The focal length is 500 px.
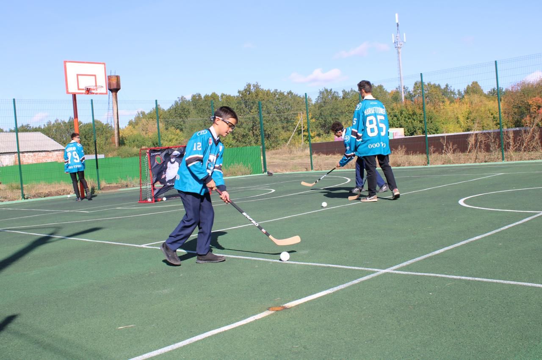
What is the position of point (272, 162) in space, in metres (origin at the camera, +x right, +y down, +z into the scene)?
(0.08, -1.01, 27.88)

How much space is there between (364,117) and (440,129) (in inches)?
1248

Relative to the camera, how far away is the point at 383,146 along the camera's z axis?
32.1ft

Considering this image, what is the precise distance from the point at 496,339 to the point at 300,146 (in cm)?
2729

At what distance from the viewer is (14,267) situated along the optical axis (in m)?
6.26

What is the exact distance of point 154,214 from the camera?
1077 cm

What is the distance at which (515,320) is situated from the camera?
132 inches

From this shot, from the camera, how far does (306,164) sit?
25.9m

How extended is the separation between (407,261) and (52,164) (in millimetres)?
24758

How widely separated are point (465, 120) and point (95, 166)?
3256 centimetres

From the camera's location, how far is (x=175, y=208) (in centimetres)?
1180

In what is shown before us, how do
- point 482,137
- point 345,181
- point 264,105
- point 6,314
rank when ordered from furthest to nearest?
point 264,105 → point 482,137 → point 345,181 → point 6,314

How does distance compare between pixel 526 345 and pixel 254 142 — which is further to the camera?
pixel 254 142

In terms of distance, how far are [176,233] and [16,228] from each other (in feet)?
19.8

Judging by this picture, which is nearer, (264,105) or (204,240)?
(204,240)

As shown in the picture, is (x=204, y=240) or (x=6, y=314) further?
(x=204, y=240)

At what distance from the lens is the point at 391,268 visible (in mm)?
4902

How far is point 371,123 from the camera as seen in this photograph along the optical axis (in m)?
9.77

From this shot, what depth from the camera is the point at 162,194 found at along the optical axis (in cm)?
1438

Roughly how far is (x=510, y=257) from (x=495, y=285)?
3.27 ft

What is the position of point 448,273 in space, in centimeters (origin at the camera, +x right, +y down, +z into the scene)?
(164, 87, 460)

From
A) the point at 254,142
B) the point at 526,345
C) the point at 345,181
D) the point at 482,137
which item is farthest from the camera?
the point at 254,142

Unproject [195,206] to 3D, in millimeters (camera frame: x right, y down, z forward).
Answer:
(-870, 305, 5711)
